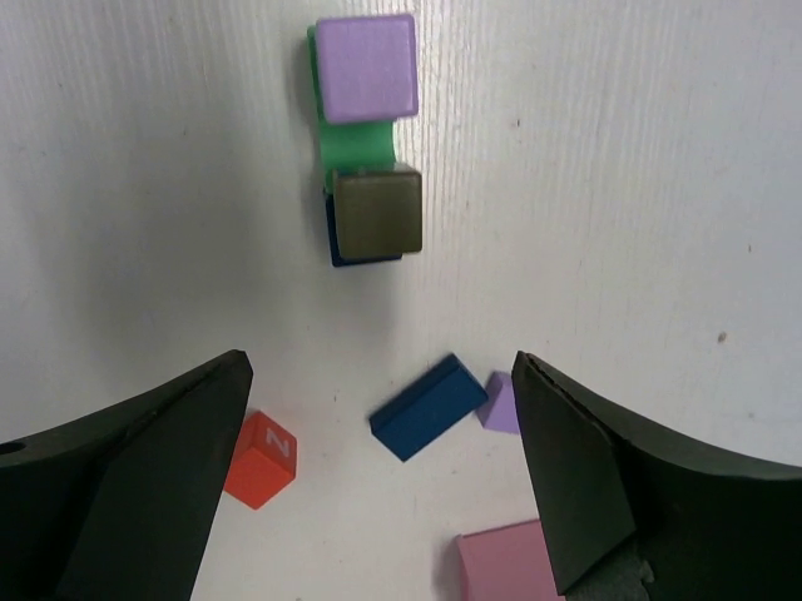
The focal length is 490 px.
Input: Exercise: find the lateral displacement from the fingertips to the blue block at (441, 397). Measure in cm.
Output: right 2.7 cm
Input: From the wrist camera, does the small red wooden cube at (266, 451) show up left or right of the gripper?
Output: left
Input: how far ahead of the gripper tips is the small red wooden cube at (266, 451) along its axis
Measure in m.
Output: ~0.013 m
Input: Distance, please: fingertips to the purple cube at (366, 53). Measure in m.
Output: ~0.094 m
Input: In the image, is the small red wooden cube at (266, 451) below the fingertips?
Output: yes
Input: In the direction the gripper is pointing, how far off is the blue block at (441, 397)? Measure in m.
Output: ~0.045 m
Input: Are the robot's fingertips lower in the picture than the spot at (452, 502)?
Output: no
